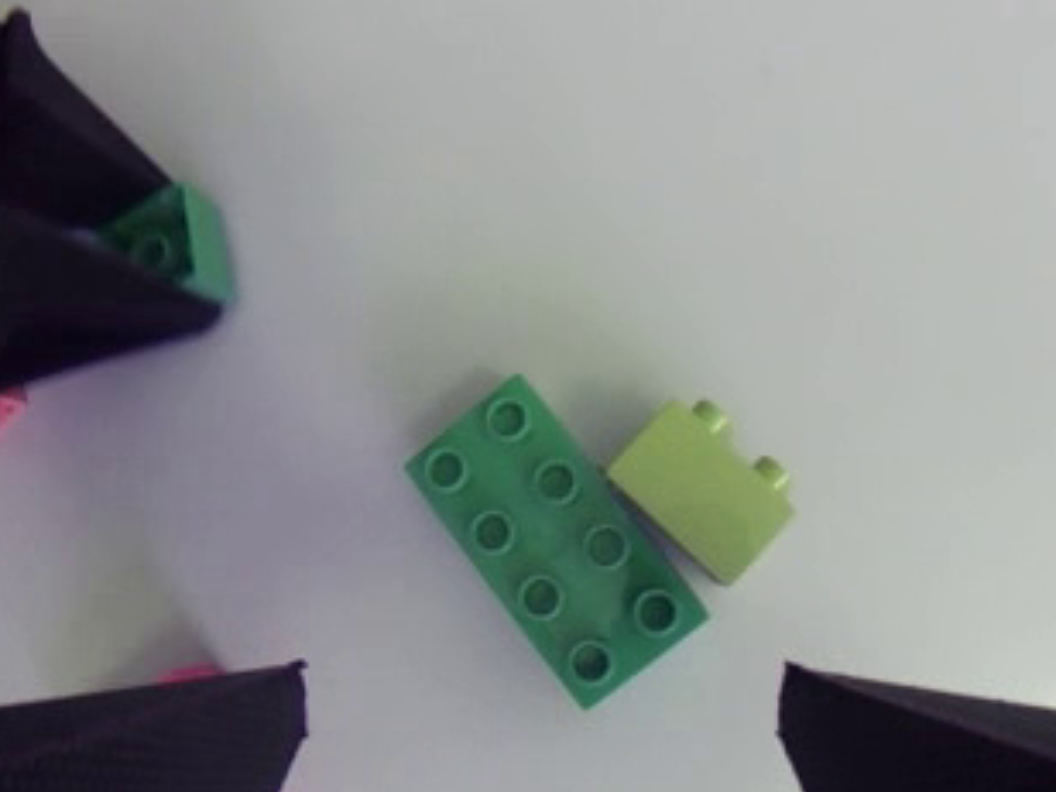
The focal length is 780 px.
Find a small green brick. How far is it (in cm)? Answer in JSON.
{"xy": [173, 234], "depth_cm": 17.7}
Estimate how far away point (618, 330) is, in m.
0.175
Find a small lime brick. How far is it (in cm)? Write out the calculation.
Location: (708, 481)
Endpoints: (646, 427), (768, 543)
Size in pixels = sqrt((768 - 646)^2 + (543 - 427)^2) = 168 px
Physical size ≈ 3.0 cm
Distance from the camera = focal length * physical size / size in pixels = 780 * 3.0 / 168 = 13.9 cm
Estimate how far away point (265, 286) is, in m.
0.192
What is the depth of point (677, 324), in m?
0.173
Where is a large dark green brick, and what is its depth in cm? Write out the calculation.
Location: (553, 546)
Endpoints: (461, 416), (650, 668)
Size in pixels = sqrt((650 - 461)^2 + (668 - 416)^2) = 315 px
Physical size ≈ 6.3 cm
Distance from the camera = focal length * physical size / size in pixels = 780 * 6.3 / 315 = 15.6 cm
